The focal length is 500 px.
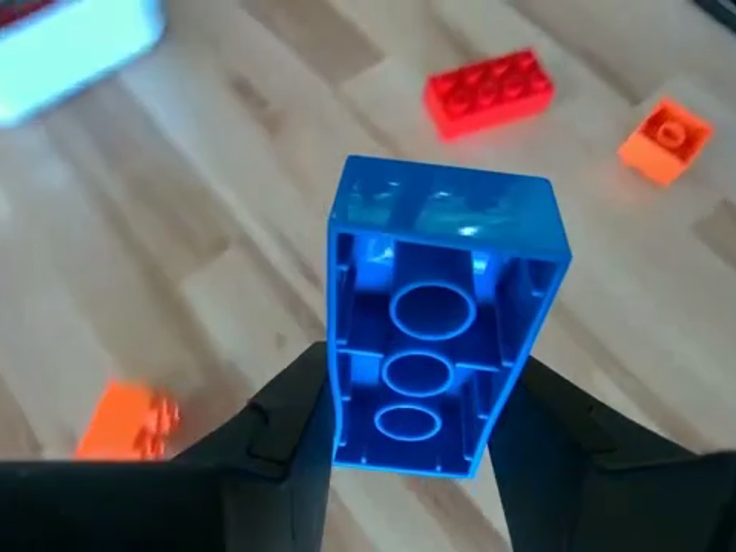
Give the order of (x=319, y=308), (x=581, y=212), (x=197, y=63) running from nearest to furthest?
(x=319, y=308) → (x=581, y=212) → (x=197, y=63)

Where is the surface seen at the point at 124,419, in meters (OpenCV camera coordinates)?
(-0.095, 0.056, 0.191)

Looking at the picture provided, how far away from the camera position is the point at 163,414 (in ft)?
0.66

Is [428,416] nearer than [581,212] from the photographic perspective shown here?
Yes

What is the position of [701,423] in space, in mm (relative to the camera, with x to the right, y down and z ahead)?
(153, 68, 226)

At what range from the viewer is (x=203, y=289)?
0.24 meters

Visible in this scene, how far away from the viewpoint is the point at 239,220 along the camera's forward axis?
0.25 metres

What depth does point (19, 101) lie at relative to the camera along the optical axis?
261 mm

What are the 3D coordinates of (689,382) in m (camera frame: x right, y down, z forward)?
(0.151, 0.050, 0.233)

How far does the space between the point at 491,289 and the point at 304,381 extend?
0.113 feet

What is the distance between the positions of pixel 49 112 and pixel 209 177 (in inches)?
3.94

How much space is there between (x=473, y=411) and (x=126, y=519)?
0.07 m

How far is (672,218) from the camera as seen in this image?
0.861ft

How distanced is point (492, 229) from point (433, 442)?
0.05 meters

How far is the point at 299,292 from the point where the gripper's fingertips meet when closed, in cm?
13.8

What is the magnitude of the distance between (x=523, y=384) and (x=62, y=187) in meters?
0.26

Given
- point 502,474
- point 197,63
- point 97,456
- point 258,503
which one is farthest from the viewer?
point 197,63

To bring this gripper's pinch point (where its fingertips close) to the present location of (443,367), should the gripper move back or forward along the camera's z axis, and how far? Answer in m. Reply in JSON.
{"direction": "back", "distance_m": 0.025}

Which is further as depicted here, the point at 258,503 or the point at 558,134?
the point at 558,134

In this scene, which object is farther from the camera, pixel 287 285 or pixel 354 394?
pixel 287 285

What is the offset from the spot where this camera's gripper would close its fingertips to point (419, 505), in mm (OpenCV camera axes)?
(13, 78, 101)

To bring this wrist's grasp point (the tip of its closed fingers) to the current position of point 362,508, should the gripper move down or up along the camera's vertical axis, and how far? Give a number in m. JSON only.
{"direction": "down", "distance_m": 0.078}

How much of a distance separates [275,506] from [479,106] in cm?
25.1

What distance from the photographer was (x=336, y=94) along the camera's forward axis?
0.924 feet

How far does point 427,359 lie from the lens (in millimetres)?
85

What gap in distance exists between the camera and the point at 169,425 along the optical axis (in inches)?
8.14

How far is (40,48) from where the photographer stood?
0.25 m
